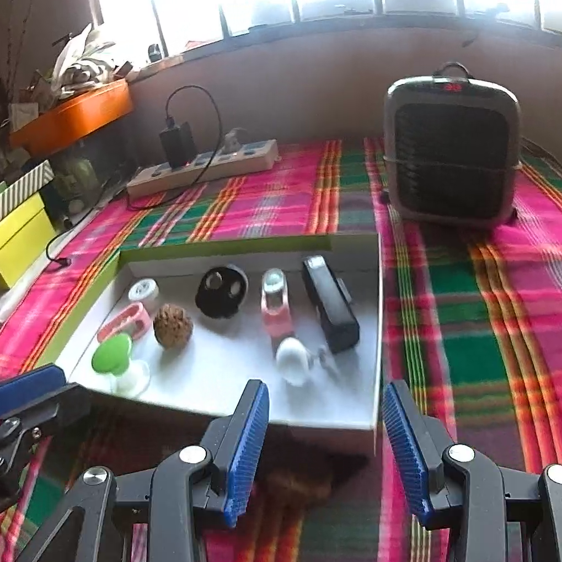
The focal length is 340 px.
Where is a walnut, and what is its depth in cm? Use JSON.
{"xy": [174, 325], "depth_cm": 21.5}
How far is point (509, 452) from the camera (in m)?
0.15
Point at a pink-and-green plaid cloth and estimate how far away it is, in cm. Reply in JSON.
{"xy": [541, 335], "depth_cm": 19.4}
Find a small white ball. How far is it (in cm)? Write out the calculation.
Pixel: (293, 358)
Opposite edges: (278, 346), (309, 377)
Apparent size = √((309 - 278)² + (377 - 346)²) = 44 px
Physical size ≈ 2.4 cm
Distance from the camera = focal length × physical size / apparent size = 340 × 2.4 / 44 = 18.5 cm
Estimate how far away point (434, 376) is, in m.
0.19
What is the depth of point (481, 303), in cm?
22.3
